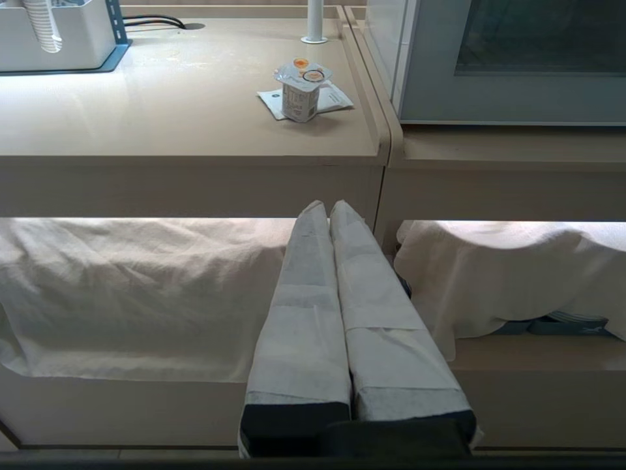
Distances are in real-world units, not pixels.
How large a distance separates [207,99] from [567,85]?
50.1 centimetres

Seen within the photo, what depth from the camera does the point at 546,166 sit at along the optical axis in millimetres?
553

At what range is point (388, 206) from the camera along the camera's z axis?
59.8 cm

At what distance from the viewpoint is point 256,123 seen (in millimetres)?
595

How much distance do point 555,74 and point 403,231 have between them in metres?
0.418

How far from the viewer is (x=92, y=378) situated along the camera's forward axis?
33.10 inches

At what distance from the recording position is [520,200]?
23.22 inches

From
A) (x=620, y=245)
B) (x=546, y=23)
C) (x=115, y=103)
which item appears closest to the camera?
(x=546, y=23)

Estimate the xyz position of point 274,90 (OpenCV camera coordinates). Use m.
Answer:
(-0.064, -0.235, 0.689)

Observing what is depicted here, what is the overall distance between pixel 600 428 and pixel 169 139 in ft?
3.949

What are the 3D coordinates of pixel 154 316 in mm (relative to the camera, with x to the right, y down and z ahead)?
(-321, 165, 842)

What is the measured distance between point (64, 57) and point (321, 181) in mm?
531

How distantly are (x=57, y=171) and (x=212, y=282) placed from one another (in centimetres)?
36.7

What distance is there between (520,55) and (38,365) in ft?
3.283

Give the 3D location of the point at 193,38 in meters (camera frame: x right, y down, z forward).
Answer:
(-0.259, -0.425, 0.910)

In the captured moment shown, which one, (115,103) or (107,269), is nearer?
(115,103)

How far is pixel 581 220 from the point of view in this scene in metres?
0.619

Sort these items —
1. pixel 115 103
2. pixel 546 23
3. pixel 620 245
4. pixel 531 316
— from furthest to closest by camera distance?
pixel 531 316 > pixel 620 245 > pixel 115 103 > pixel 546 23

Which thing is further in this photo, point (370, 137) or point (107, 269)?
point (107, 269)

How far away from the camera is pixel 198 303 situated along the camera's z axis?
2.733ft

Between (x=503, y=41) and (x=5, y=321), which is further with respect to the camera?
(x=5, y=321)

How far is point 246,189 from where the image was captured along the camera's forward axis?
0.559 metres

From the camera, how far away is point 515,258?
32.25 inches
